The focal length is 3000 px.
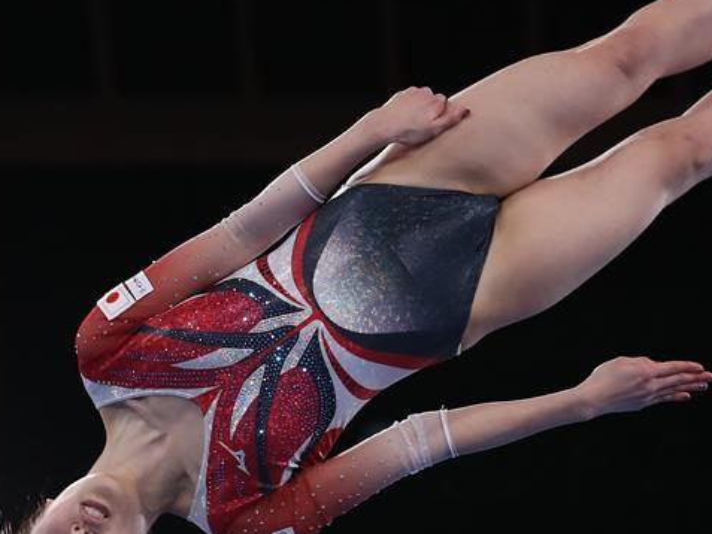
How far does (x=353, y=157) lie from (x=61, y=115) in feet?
28.0

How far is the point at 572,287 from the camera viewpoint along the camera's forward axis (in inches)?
288

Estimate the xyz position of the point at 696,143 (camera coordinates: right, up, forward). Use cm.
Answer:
(83, 30, 733)

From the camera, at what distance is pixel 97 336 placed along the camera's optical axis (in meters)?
6.82

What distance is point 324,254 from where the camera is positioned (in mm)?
7134

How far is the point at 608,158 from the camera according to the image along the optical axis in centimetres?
735

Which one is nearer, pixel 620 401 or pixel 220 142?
pixel 620 401

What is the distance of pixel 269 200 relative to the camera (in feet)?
22.5

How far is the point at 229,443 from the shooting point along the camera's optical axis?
697 centimetres

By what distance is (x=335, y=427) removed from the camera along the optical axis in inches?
286

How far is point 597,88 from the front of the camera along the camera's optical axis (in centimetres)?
720

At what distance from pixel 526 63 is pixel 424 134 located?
496mm

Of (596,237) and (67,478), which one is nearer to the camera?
(596,237)

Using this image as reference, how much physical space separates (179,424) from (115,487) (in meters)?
0.35

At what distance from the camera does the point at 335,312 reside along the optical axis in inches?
279

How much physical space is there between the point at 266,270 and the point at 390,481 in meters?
0.66

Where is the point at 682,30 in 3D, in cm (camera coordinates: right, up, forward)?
(80, 58, 738)

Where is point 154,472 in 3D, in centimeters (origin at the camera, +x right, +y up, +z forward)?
(-47, -48, 696)

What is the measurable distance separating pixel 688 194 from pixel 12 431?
146 inches

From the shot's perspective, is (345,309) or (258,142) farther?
(258,142)

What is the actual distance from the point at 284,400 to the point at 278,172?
317 inches
